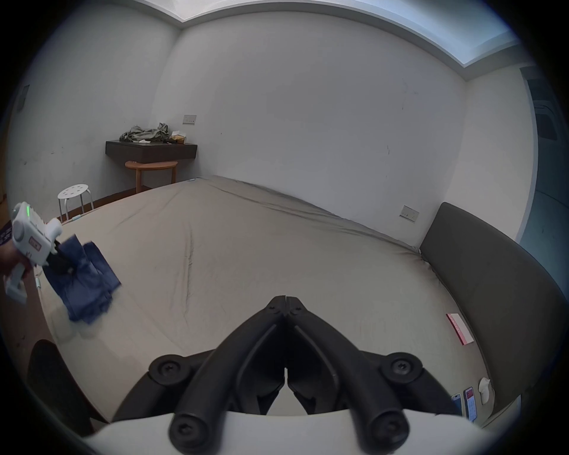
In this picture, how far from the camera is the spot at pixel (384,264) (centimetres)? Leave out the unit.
79.7

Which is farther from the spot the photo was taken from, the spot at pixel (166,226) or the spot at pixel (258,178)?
spot at pixel (258,178)

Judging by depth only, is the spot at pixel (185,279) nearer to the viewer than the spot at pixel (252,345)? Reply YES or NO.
NO

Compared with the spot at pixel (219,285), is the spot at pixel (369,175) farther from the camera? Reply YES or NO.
YES

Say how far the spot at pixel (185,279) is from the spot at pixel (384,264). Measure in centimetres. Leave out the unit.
90.4

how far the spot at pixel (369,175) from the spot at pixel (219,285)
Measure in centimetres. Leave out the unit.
124.4

